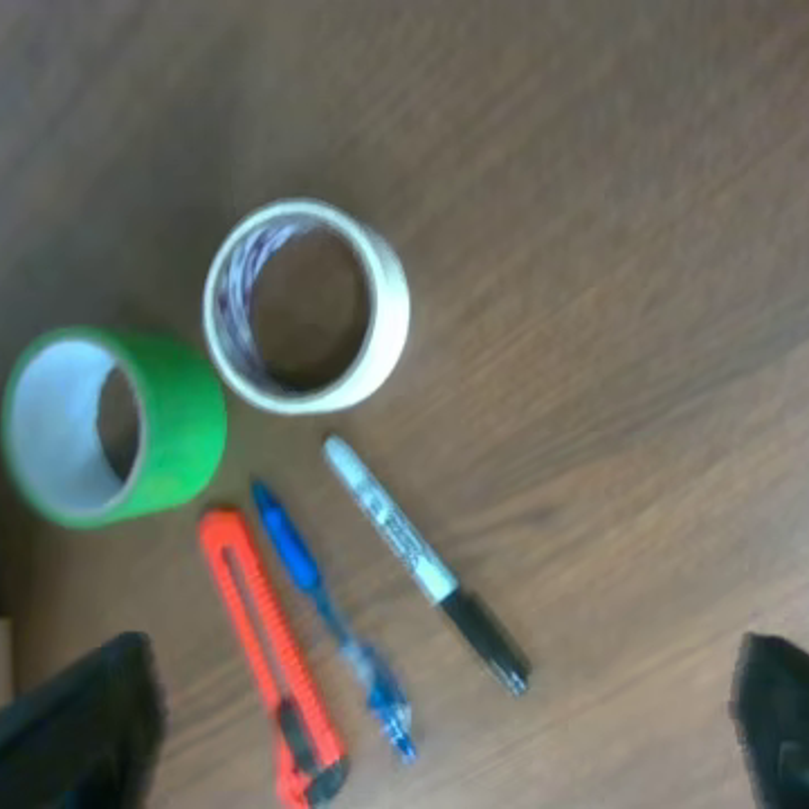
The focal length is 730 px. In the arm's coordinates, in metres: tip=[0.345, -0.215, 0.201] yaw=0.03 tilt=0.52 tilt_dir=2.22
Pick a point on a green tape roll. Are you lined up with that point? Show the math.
Green tape roll: at (68, 482)
Where the gripper would land: (622, 483)
Offset right in the image ≈ -0.256 m
Offset up in the image ≈ -0.007 m
Image right, in the arm's axes = (cos(yaw), sin(yaw)) = (cos(0.03), sin(0.03)) = (1.000, 0.030)
Image up, in the arm's axes = (-sin(yaw), cos(yaw)) = (-0.030, 1.000)
Move = offset right × image right + offset up × image up = -0.256 × (1.000, 0.030) + (-0.007) × (-0.030, 1.000) = (-0.256, -0.015) m
Goal = tip + move = (0.345, -0.215) + (-0.256, -0.015) = (0.089, -0.230) m
Length of the move = √((-0.256)² + (-0.015)²) = 0.256 m
Lined up (within 0.02 m)? 0.256 ≥ 0.02, so no
